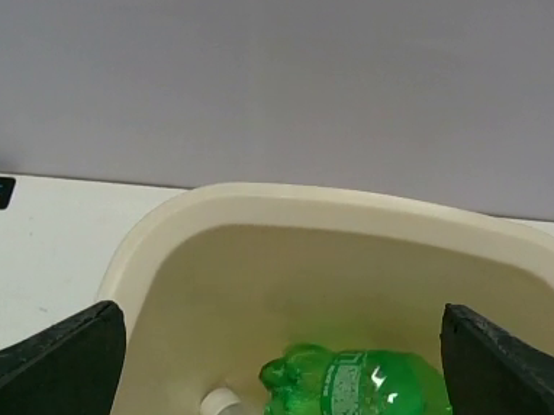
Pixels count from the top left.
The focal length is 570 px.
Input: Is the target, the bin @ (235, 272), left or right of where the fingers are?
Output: left
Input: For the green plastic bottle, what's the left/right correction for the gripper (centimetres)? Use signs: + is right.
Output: +4.9
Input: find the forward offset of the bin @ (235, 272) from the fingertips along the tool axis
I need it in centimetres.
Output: 7.7
